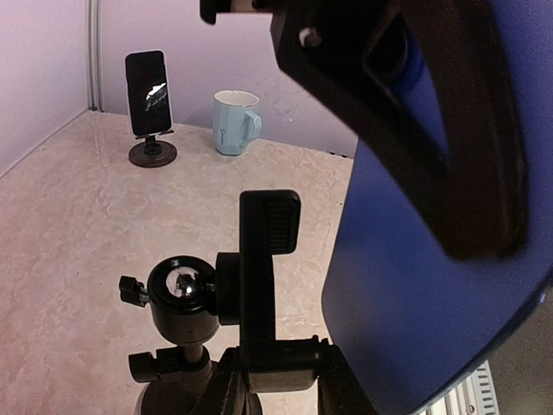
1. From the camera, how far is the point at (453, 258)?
Approximately 5.1 centimetres.
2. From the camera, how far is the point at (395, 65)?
Approximately 6.1 centimetres.
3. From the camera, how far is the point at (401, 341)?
Approximately 7.4 centimetres.
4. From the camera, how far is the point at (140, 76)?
Approximately 44.3 centimetres.
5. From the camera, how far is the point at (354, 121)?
Approximately 6.7 centimetres.
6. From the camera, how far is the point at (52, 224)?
Approximately 36.3 centimetres.
